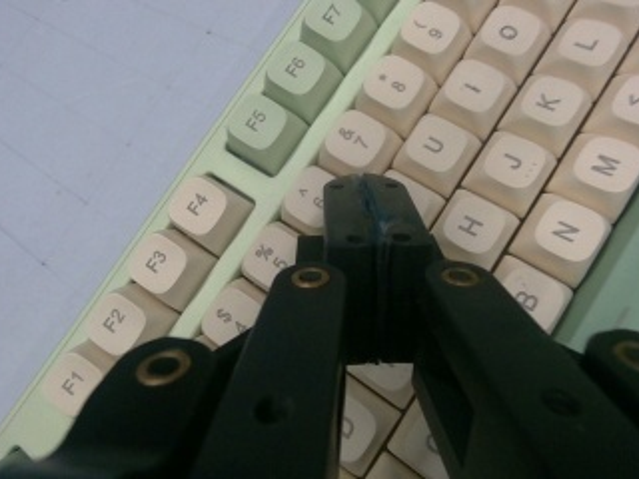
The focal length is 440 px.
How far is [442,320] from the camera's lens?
0.230ft

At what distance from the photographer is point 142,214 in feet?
0.59

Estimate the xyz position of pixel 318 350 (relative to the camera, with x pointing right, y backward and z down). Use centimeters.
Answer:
(0.0, -6.1, 1.6)

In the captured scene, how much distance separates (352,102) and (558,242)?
0.265 ft

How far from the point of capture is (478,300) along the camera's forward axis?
7.1cm

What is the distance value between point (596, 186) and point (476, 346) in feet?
0.25

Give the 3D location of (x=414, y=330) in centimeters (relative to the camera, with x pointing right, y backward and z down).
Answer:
(2.0, -8.9, 1.9)

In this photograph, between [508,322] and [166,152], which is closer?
[508,322]

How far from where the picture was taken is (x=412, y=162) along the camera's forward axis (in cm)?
13.7

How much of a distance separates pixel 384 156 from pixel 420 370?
7.8cm

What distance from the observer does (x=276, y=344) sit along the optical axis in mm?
62

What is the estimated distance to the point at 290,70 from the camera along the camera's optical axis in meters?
0.15

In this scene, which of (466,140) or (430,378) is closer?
(430,378)

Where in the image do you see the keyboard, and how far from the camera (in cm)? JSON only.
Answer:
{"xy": [534, 110], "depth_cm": 12.4}

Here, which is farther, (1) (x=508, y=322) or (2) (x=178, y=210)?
(2) (x=178, y=210)

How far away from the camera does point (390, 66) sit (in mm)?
143

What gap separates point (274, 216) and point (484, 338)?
9.2cm

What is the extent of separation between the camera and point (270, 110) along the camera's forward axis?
14.7 centimetres
